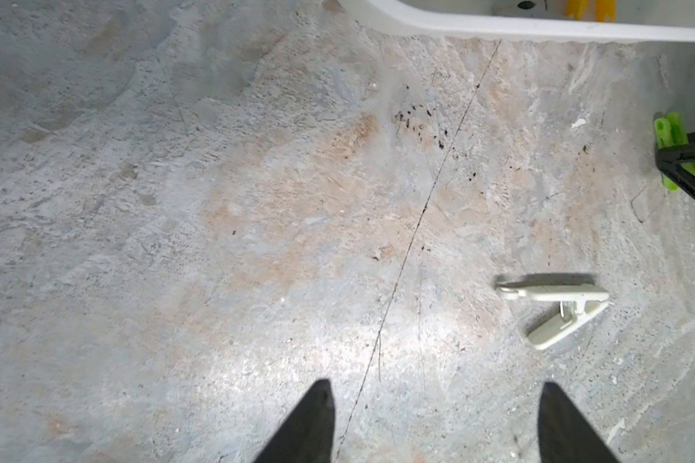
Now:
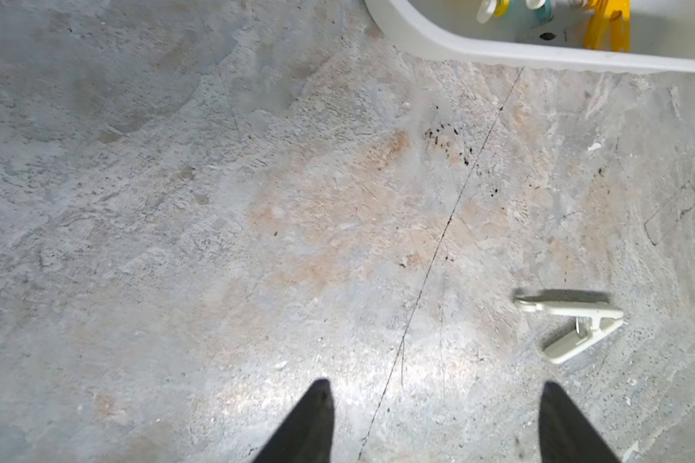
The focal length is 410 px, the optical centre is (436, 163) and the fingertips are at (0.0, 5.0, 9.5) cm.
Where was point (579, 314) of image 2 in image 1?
[563, 298]
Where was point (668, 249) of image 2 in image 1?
[655, 226]
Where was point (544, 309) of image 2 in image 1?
[526, 295]
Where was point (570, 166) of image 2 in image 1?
[553, 145]
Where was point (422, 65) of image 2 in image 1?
[389, 41]
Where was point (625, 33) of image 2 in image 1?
out of view
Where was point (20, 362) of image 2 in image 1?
out of view
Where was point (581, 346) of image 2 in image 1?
[566, 330]
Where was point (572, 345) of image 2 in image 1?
[556, 330]
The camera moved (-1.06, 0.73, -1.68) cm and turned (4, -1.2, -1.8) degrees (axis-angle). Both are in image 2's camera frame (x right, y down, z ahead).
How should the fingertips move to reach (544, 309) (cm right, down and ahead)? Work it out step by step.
In image 1: (526, 295)
Lens distortion: small
Corrected for the turn = (526, 295) rotated by (-4, 1.2, 1.8) degrees = (533, 331)
Shift in y = 331 - 309 = 22 px
Pixels from centre = 331 - 163 = 168 px
Depth = (focal length * move down - pixels from centre * move ahead) / shift = (410 * 0.73 - 168 * (-1.68)) / 22 = (299.3 - (-282.24)) / 22 = 581.54 / 22 = 26.4 cm
Right of the camera: about 7.0 cm
Down from the camera: about 8.8 cm
From the fingertips = (right, down, depth) - fingertips = (7.0, 8.8, 26.4) - (0.0, 5.0, 9.5) = (7.0, 3.8, 16.9) cm
Between the fingers? no
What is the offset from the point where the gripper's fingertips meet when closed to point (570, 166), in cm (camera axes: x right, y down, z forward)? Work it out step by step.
In image 1: (553, 145)
Lens distortion: small, but non-square pixels can throw off triangulation
Depth: about 27.0 cm
Right of the camera = (x - centre x) * depth / focal length = (570 - 436) * 27.0 / 410 = 8.8 cm
Down from the camera = (y - centre y) * depth / focal length = (166 - 163) * 27.0 / 410 = 0.2 cm
From the fingertips = (right, down, depth) - fingertips = (8.8, 0.2, 27.0) - (0.0, 5.0, 9.5) = (8.8, -4.8, 17.5) cm
Between the fingers? no
